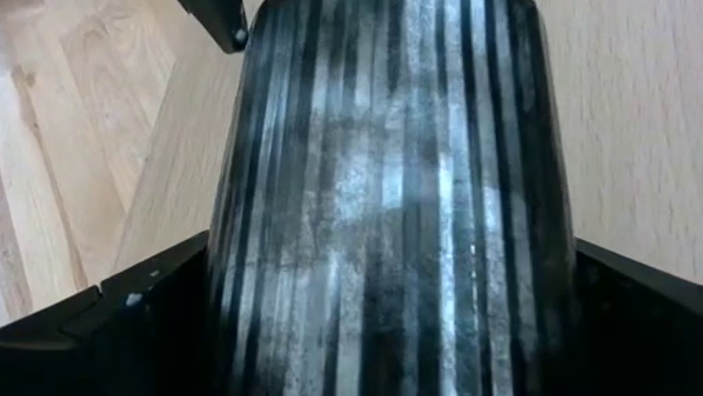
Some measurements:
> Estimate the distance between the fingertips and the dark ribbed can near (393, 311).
about 1.9 inches
